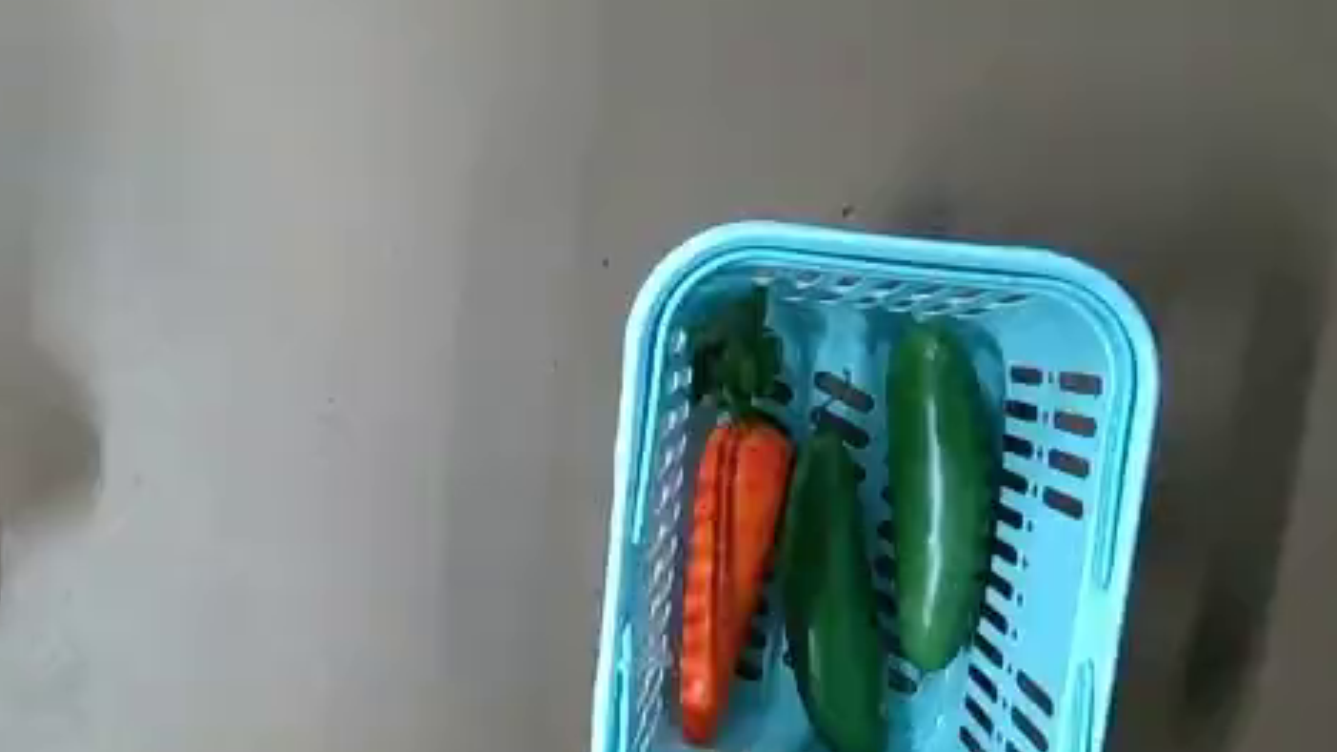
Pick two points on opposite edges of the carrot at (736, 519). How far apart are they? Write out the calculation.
Physical size ≈ 4.1 cm
Opposite edges: (691, 517), (777, 521)
Apparent size = √((777 - 691)² + (521 - 517)²) = 86 px
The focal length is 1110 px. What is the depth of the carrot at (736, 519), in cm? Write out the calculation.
Distance = focal length × physical size / apparent size = 1110 × 4.1 / 86 = 52.9 cm
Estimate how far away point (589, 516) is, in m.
0.568
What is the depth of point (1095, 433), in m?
0.438
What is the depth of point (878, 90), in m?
0.537
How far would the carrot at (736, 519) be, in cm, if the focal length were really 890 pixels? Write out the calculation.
Distance = focal length × physical size / apparent size = 890 × 4.1 / 86 = 42.4 cm
